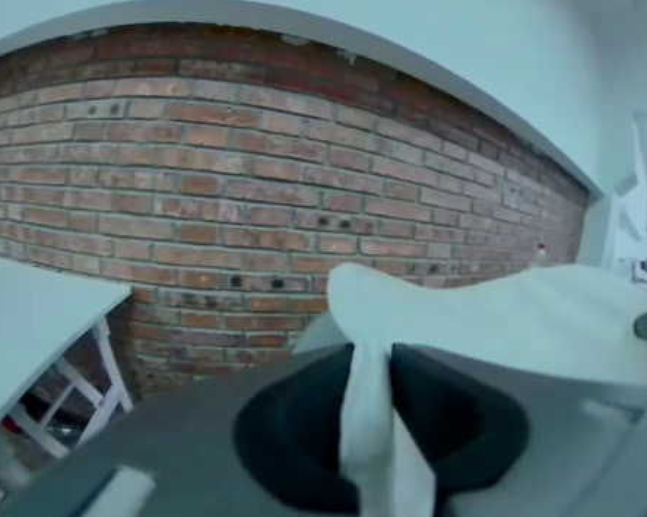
> Now determine: pixel (501, 143) or pixel (576, 194), which is farther from the camera?
pixel (576, 194)
> quick check: pixel (240, 278) or pixel (539, 212) closer to cam?
pixel (240, 278)
> Please estimate how far pixel (501, 143) lies from pixel (294, 82). (in cm) Round it.
around 80 cm
> Kindly provide the distance between pixel (576, 194) and pixel (376, 254). (in cm) Round it.
around 155 cm
> Does pixel (294, 82) or pixel (376, 254) sit farther from the camera?
pixel (376, 254)
> At what distance from the camera does pixel (412, 111) appear? (in cm) Round it.
around 54 cm
> Say how far pixel (240, 278) is from pixel (412, 111). (in cm) Round it.
around 69 cm
